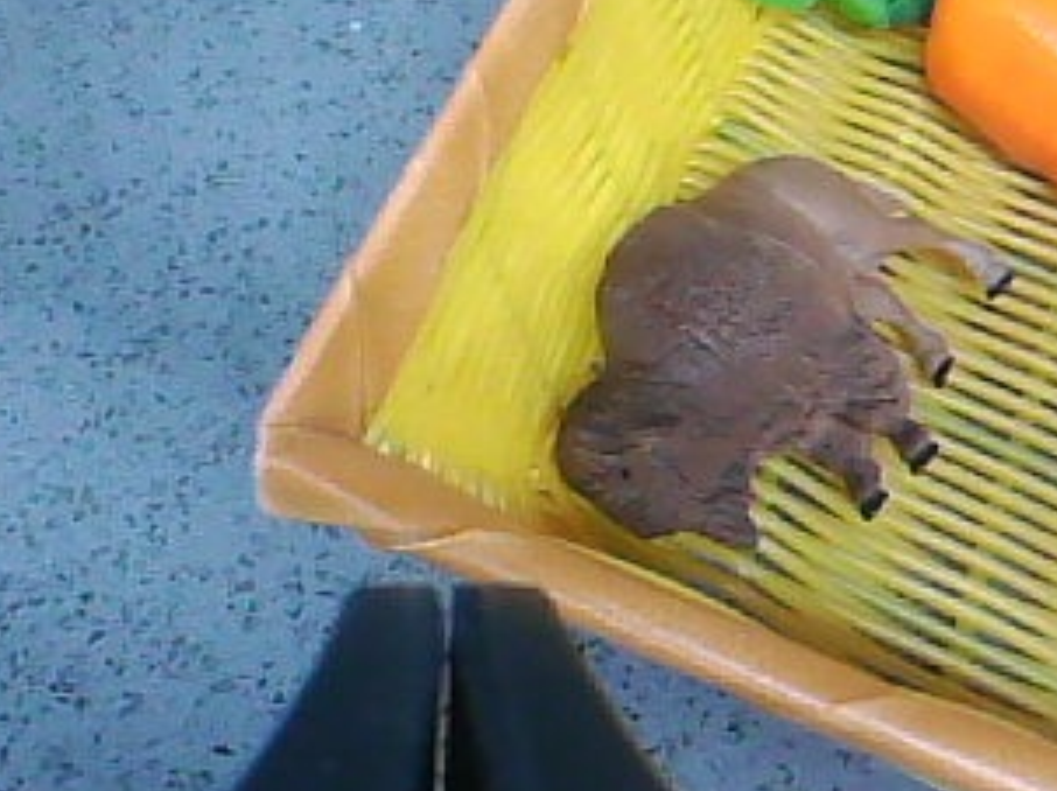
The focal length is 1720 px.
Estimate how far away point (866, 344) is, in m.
0.284
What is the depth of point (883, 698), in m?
0.213
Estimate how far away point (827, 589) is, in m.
0.290
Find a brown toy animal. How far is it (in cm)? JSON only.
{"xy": [747, 309], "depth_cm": 28.4}
